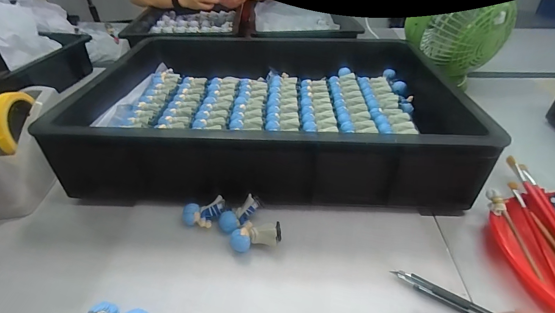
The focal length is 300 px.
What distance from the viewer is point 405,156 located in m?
0.366

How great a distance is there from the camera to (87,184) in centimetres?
43.3

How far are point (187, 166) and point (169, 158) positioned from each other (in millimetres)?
26

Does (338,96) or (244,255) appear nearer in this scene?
(244,255)

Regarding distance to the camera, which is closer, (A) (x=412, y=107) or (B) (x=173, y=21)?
(A) (x=412, y=107)

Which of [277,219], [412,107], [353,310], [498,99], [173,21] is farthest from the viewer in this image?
[173,21]

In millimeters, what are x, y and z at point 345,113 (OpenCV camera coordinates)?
(120, -76, 537)

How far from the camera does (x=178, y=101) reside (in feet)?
1.910

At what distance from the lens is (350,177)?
39.3 cm

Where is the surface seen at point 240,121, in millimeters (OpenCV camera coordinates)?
(-64, -61, 526)

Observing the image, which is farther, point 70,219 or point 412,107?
point 412,107

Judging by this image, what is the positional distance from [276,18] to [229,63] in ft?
1.410

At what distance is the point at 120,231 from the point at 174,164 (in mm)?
114

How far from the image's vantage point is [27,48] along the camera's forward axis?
0.655 m

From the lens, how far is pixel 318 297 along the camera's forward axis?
0.333m

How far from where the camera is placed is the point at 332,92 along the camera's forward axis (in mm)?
605

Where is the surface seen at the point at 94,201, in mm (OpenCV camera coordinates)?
(-268, 65, 444)

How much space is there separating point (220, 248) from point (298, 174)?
137 millimetres

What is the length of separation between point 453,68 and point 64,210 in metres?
0.785

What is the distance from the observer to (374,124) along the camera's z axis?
511 mm

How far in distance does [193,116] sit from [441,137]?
0.388m

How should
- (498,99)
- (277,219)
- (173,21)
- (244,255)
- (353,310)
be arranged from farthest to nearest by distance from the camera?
(173,21) → (498,99) → (277,219) → (244,255) → (353,310)

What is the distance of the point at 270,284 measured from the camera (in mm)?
344
